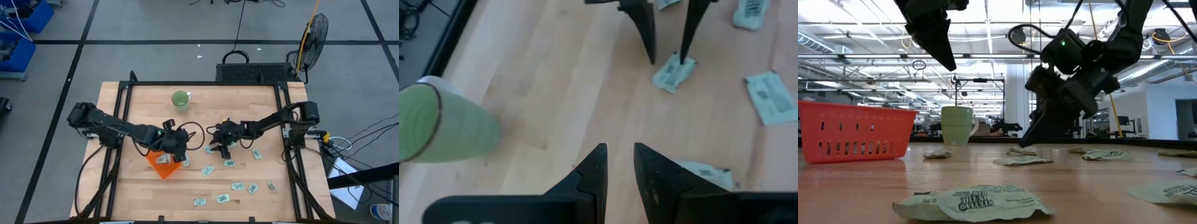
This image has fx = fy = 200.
Measured in 3D, the distance from the round light-green cup located at (436, 124) to pixel (463, 11) is 28.5 centimeters.
Of the pair pixel (532, 13) and the round light-green cup located at (436, 124), the one farther out is pixel (532, 13).
In terms of distance to the camera, between pixel (539, 115) and pixel (463, 11) the larger belongs to pixel (463, 11).
The distance from the camera to pixel (484, 191) is 28.3 centimeters.
The distance between the lens and pixel (492, 144) is 28.8 centimeters.
